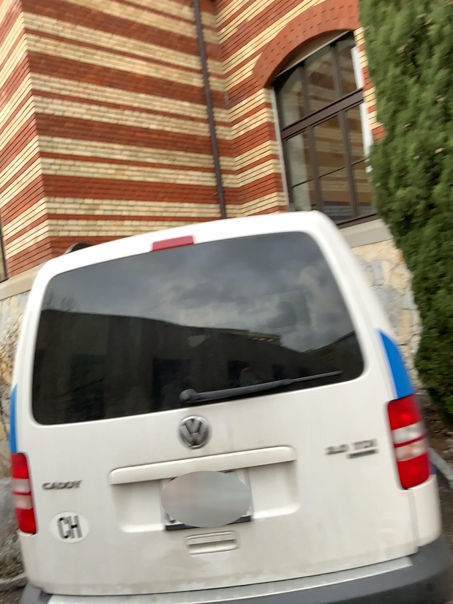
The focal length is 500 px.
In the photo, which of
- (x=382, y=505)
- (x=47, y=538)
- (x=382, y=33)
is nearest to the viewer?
(x=382, y=505)

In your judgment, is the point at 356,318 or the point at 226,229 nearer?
the point at 356,318

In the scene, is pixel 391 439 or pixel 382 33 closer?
pixel 391 439

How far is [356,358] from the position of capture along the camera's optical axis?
5.72ft

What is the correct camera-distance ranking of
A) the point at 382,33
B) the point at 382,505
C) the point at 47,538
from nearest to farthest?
the point at 382,505, the point at 47,538, the point at 382,33

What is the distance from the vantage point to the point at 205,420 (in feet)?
5.62

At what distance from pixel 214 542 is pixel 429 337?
9.25 ft

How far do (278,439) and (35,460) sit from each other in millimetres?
905

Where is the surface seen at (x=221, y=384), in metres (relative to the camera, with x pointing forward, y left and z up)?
(1.72, 0.01, -0.31)

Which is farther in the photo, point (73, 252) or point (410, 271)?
point (410, 271)

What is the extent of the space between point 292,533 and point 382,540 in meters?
0.31

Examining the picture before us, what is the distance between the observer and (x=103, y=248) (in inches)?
77.8

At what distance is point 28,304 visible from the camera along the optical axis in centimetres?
197

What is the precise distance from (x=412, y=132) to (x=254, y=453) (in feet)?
9.92

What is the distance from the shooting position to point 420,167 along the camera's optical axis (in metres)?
3.76

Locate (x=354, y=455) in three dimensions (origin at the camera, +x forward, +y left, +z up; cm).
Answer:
(170, -43, -54)

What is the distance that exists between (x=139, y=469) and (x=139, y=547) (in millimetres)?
272

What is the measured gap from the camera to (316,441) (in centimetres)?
169

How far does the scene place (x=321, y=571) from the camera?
1687 millimetres

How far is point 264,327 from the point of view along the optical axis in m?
1.77

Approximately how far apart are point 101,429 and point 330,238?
3.56 ft

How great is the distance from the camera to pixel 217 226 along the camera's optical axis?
1.92m

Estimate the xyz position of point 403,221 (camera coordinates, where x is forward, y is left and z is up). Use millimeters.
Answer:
(4016, -1427, 590)
